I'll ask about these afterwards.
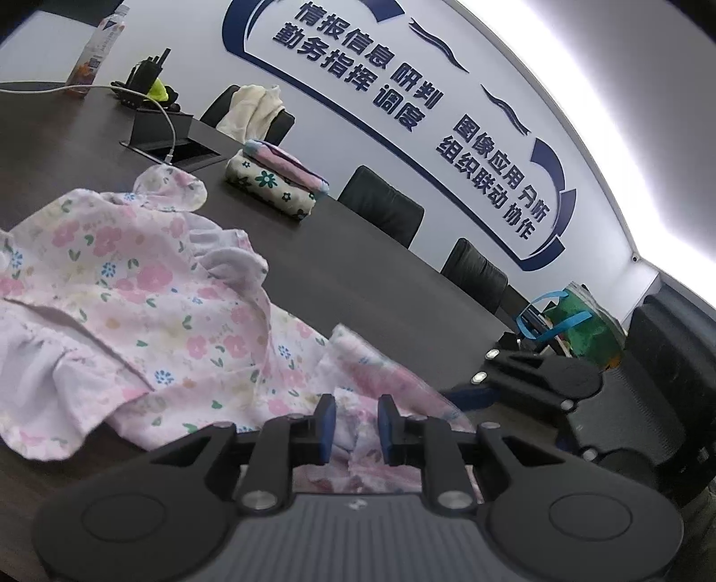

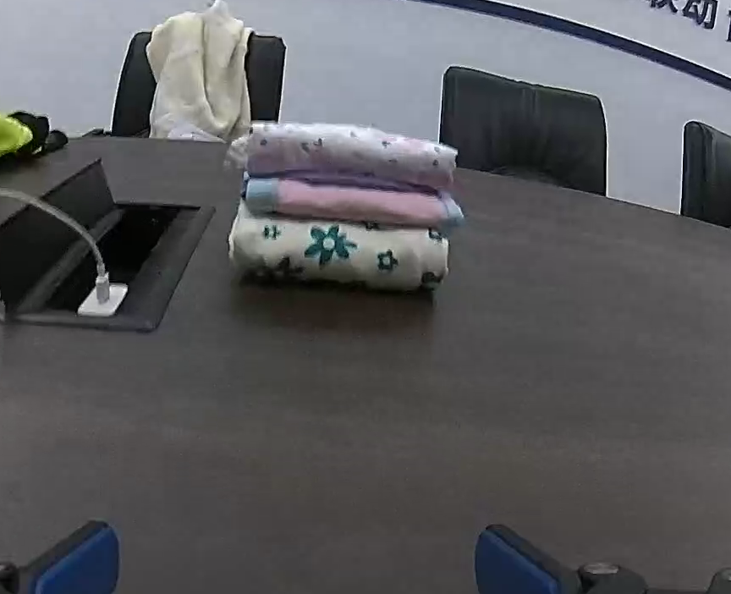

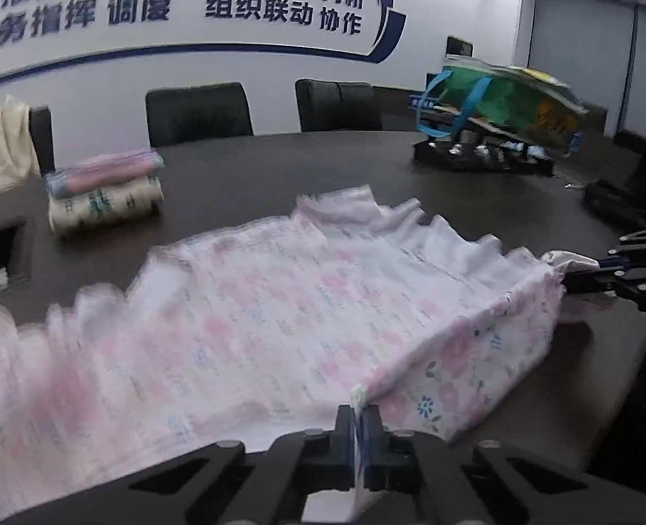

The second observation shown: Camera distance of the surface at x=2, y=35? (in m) ~2.21 m
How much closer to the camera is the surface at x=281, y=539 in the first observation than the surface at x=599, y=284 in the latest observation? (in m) 0.22 m
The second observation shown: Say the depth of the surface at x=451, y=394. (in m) ~0.35 m
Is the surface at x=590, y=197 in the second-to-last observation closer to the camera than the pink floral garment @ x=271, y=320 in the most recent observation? No
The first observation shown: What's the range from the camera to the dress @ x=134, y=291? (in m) ~0.15 m
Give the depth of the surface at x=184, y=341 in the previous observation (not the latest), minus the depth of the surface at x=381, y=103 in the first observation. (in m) -1.86 m
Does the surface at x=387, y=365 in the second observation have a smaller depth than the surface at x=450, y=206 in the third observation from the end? Yes
